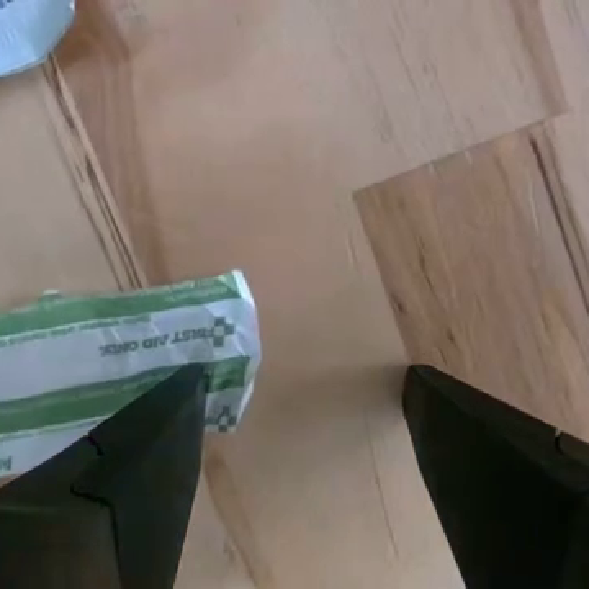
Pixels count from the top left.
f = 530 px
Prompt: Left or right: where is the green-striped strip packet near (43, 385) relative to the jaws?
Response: Left

